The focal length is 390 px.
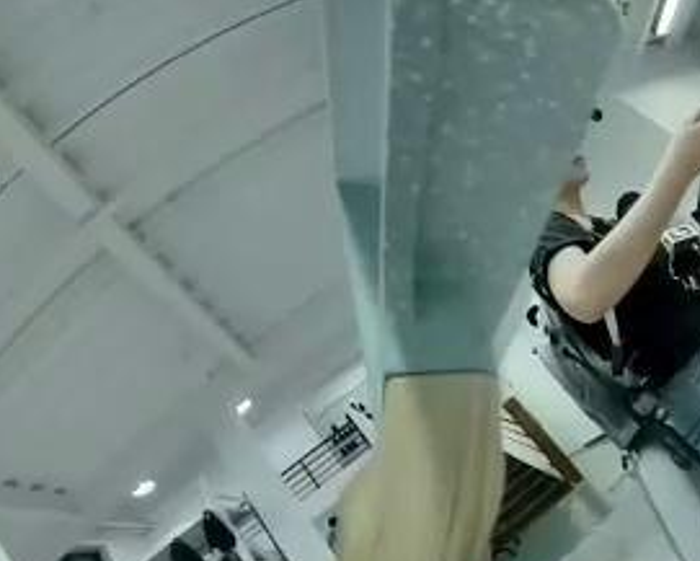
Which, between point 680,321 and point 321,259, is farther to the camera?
point 321,259

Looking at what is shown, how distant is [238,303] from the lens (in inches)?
97.98

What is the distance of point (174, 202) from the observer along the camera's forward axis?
1.84m

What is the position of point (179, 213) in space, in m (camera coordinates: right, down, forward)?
(-0.799, -0.345, 1.888)

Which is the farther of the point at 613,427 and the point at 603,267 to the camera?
the point at 613,427

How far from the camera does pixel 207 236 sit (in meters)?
2.07

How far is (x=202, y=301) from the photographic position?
7.534 feet

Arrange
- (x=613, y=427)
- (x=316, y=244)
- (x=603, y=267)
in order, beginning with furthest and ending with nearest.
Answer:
(x=316, y=244) > (x=613, y=427) > (x=603, y=267)

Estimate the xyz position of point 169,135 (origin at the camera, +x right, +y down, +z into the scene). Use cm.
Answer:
(-73.9, -62.9, 164.5)

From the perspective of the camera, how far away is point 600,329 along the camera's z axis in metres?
0.70

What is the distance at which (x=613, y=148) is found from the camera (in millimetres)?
2766

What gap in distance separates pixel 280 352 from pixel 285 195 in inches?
45.87

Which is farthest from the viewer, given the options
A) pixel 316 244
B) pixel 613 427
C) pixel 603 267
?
pixel 316 244

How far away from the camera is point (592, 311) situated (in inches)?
22.93

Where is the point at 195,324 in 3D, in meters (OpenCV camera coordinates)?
(-0.887, 0.217, 2.209)

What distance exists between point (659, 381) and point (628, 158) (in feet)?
9.16

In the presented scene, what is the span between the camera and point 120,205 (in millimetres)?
1670

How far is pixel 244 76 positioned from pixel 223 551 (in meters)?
2.24

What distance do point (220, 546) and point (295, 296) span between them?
5.518 feet

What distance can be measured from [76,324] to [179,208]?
0.76 m

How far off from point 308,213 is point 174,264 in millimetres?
808

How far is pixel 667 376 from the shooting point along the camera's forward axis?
23.92 inches

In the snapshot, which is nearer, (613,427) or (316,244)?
(613,427)
